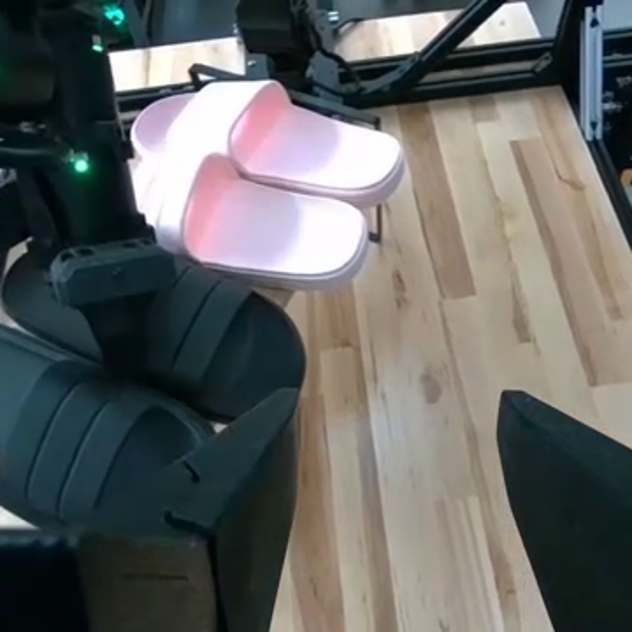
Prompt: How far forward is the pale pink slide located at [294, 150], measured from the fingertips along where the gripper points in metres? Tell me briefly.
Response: Approximately 0.430 meters.

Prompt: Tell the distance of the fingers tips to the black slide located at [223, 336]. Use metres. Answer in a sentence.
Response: I estimate 0.302 meters.

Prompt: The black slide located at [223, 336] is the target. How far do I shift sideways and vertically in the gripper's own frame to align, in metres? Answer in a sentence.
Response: Move 0.104 meters left and 0.088 meters down.

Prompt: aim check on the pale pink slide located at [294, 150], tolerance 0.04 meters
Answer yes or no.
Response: No

